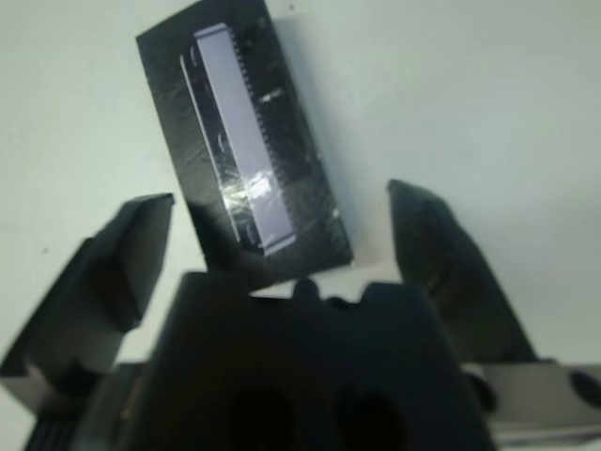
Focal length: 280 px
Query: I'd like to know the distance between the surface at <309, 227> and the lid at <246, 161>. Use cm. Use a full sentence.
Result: As the crow flies, the surface at <309, 227> to the lid at <246, 161> is 3.4 centimeters.
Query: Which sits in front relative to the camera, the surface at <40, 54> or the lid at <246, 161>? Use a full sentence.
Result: Between the lid at <246, 161> and the surface at <40, 54>, the nearer to the camera turns out to be the lid at <246, 161>.
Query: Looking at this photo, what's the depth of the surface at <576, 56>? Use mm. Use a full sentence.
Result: Looking through the camera, the surface at <576, 56> is about 90 millimeters away.
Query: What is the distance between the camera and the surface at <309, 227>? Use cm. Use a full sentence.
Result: The surface at <309, 227> appears at a camera distance of 9.7 centimeters.
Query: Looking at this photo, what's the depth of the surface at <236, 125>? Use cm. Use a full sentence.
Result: Along the camera's viewing axis, the surface at <236, 125> is 10.4 centimeters out.
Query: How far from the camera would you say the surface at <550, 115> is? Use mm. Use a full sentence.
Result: From where the picture was taken, the surface at <550, 115> is about 94 millimeters away.
